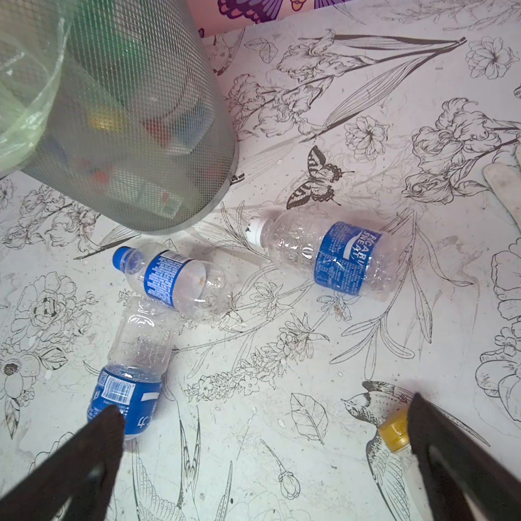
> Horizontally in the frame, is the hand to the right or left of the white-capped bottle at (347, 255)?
left
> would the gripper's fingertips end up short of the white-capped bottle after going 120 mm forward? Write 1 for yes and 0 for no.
1
